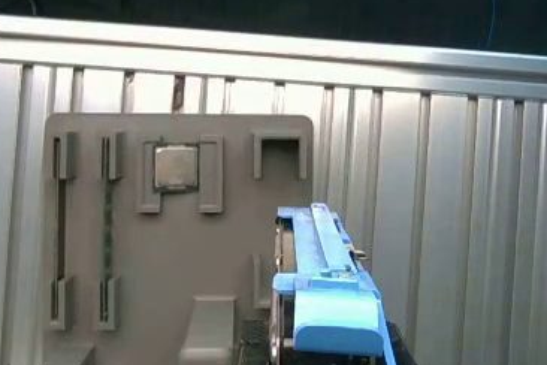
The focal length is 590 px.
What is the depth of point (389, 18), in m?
1.339
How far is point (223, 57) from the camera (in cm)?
47.5
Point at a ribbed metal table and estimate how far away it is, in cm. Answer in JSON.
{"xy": [513, 231], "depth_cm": 48.5}
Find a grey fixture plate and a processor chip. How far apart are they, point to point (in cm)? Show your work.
Grey fixture plate: at (186, 247), depth: about 45.9 cm
Processor chip: at (180, 166), depth: about 45.3 cm
Difference in the image plane: about 6.3 cm
Depth difference = 45.9 - 45.3 = 0.6 cm
Distance = sqrt(difference in the image plane^2 + depth difference^2) = sqrt(6.3^2 + 0.6^2) = 6.3 cm
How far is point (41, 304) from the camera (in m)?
0.459
